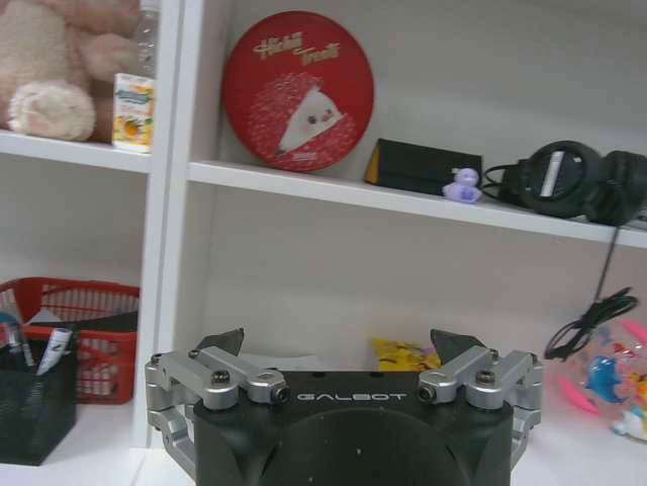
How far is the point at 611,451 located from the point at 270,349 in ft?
1.866

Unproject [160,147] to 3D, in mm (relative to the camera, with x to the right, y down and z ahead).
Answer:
(-158, -100, 395)

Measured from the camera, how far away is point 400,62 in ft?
2.042

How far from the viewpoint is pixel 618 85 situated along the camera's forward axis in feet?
2.202

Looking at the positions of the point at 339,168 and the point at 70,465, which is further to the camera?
the point at 339,168

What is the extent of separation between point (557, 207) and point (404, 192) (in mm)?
194

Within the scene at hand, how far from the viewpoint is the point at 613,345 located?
2.242 feet

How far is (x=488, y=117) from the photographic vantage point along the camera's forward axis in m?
0.659

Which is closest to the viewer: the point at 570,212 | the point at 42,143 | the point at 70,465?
the point at 42,143

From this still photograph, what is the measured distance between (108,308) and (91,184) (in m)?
0.202

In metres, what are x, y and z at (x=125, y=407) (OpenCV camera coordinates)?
(-0.261, 0.218, 0.532)

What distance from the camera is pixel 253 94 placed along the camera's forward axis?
0.544m

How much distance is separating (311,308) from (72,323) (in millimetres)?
386

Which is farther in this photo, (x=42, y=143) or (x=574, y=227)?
(x=574, y=227)

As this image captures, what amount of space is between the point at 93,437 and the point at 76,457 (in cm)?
3.1

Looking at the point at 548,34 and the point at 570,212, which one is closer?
the point at 570,212

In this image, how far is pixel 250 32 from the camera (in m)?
0.527

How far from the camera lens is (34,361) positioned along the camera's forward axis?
45.5cm

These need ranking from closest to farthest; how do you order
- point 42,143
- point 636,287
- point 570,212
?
point 42,143 → point 570,212 → point 636,287

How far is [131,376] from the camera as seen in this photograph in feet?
1.723

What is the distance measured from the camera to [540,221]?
1.507 feet

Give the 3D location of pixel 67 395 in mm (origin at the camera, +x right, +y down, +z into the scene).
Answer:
(-295, 175, 460)

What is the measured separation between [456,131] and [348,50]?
234mm
